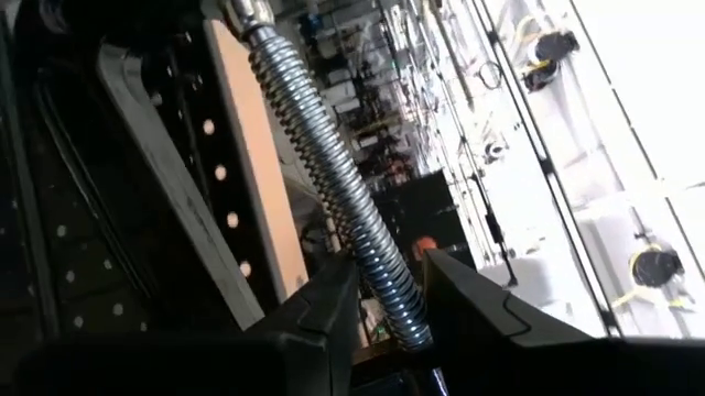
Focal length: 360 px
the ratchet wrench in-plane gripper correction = 1.6 cm to the left, 2.9 cm up
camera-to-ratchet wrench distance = 9.4 cm
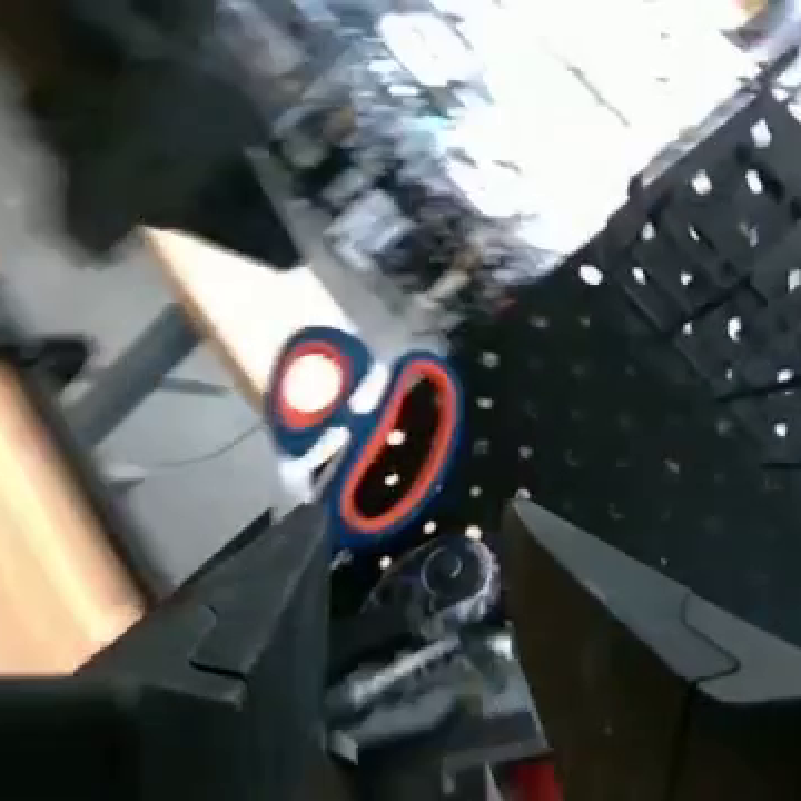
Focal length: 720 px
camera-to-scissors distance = 29.0 cm
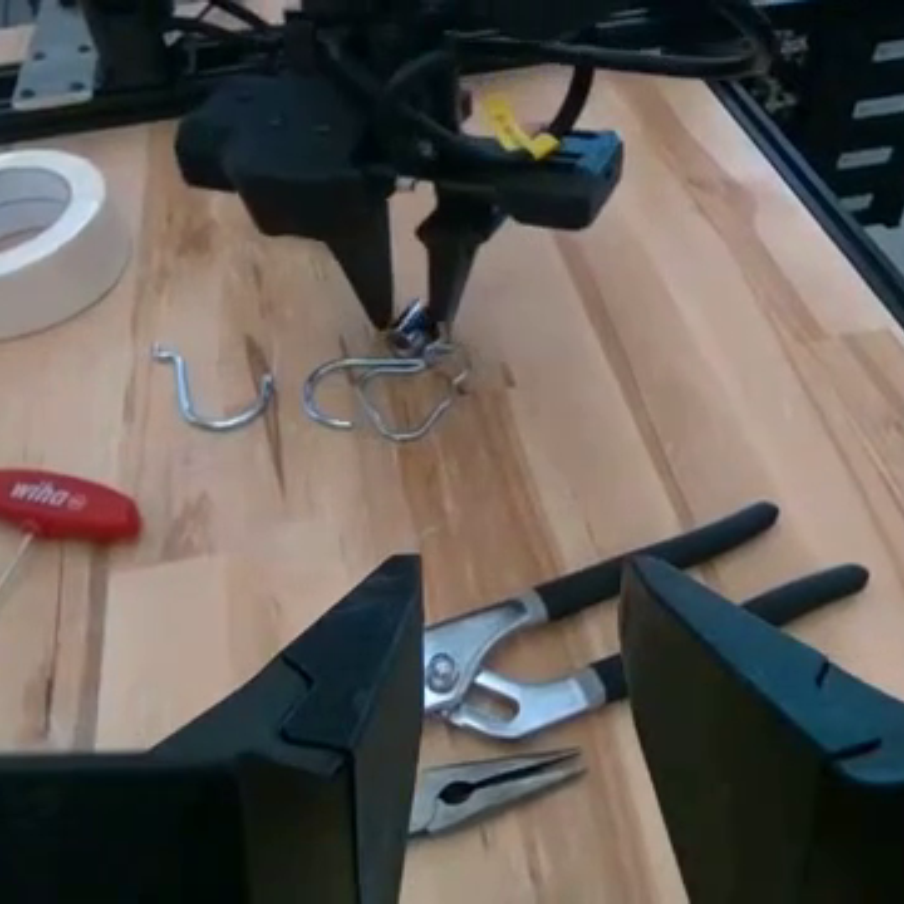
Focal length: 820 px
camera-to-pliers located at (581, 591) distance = 29.1 cm
